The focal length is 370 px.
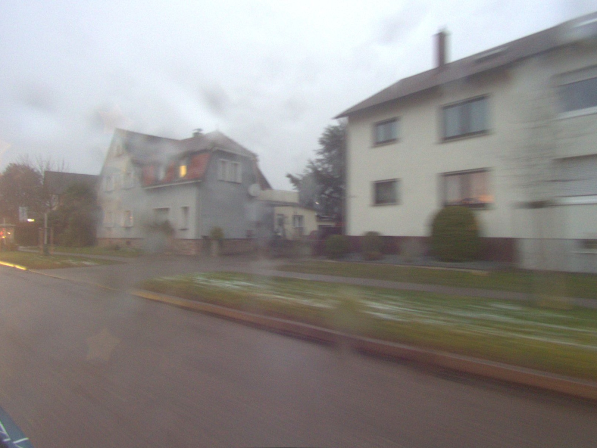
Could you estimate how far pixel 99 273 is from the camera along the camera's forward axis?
1381 centimetres

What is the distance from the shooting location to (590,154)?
39.7ft

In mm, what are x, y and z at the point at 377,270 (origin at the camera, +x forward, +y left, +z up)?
(13293, -2801, -1589)

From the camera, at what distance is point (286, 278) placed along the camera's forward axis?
36.7 ft

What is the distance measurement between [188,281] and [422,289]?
6118 millimetres

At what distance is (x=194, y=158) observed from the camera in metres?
23.9

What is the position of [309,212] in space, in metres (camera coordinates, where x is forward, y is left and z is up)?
(38.02, -1.07, 1.12)

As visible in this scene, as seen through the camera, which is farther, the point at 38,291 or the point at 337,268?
the point at 337,268

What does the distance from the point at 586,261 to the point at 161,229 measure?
21694 millimetres

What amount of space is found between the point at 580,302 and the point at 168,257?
67.5 feet

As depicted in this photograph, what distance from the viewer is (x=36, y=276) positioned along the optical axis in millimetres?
13042

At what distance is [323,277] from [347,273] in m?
1.63

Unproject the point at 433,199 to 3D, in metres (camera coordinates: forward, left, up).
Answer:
(15.80, -5.65, 1.00)

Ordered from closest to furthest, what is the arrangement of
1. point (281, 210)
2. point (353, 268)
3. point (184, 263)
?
point (353, 268), point (184, 263), point (281, 210)

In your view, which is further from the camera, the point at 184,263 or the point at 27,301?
the point at 184,263

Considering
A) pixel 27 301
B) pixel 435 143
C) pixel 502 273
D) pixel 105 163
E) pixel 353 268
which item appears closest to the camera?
pixel 27 301

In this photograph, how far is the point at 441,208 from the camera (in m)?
15.6

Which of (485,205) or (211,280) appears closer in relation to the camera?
(211,280)

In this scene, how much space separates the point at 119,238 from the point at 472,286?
2636 centimetres

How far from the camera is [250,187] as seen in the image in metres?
26.1

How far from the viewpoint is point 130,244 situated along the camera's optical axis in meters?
28.0

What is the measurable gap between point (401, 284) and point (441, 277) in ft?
5.73

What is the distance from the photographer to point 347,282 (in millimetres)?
11013
